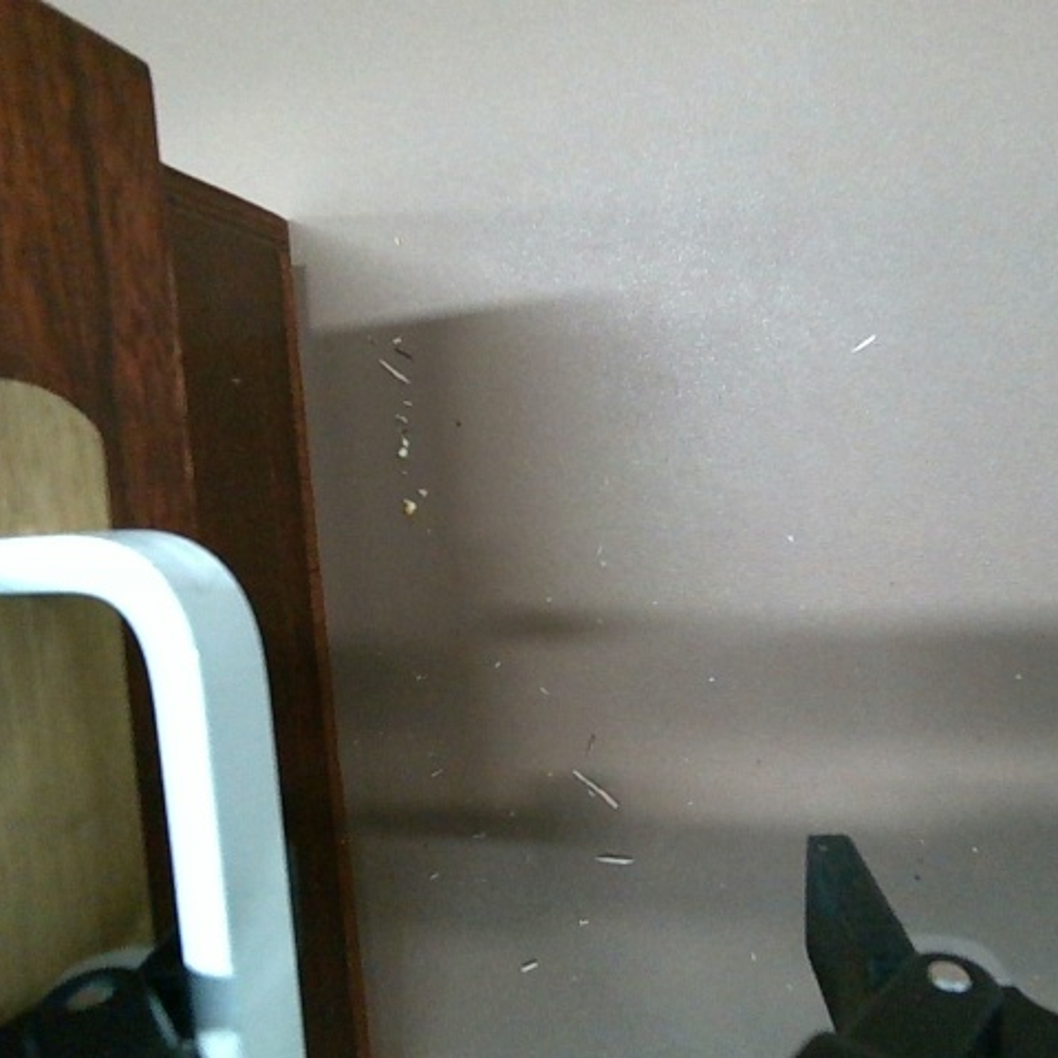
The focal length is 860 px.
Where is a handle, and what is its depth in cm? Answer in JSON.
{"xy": [188, 611], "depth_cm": 10.5}
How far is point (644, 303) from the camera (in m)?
0.254
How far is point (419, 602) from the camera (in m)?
0.281
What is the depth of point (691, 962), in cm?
26.5
